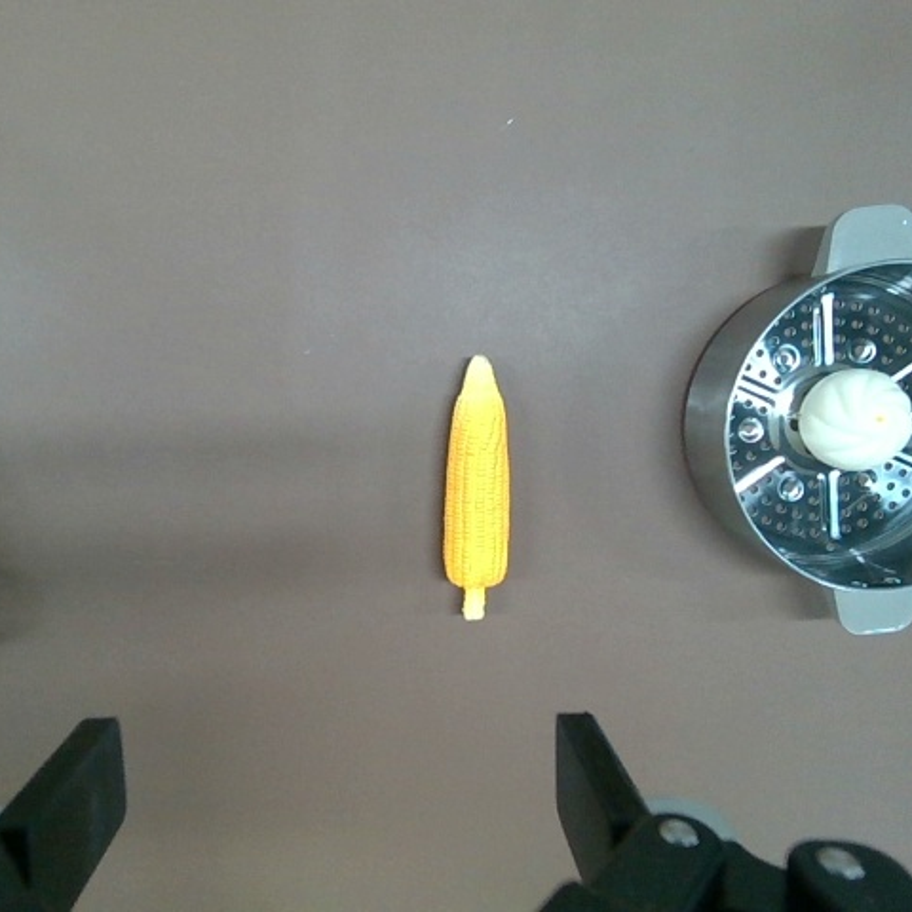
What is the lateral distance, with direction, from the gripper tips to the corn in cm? right by 7.9
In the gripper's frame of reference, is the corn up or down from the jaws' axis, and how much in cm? up by 0.2
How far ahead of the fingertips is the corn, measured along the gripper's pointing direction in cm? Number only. 39.8
